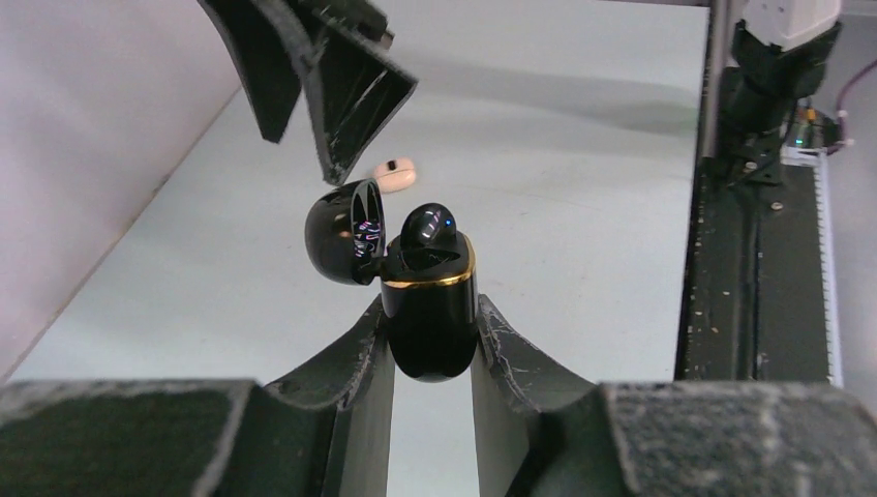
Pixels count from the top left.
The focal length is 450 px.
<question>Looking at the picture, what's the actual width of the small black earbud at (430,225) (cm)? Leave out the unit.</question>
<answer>1.3</answer>
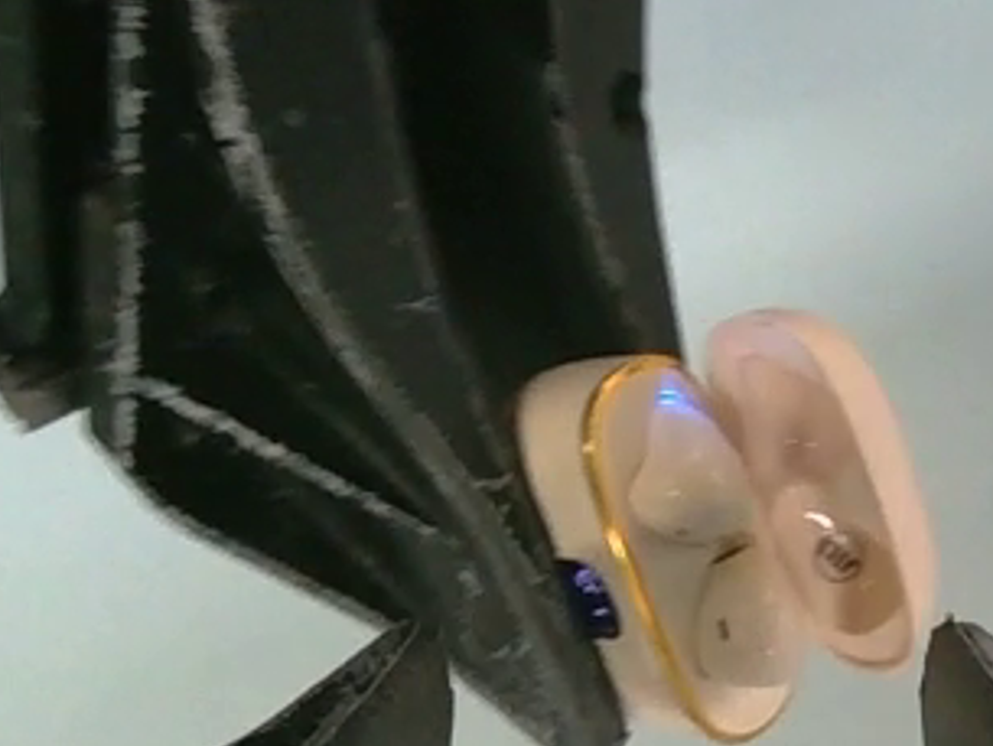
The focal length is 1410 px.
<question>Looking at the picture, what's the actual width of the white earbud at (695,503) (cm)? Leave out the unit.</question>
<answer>1.4</answer>
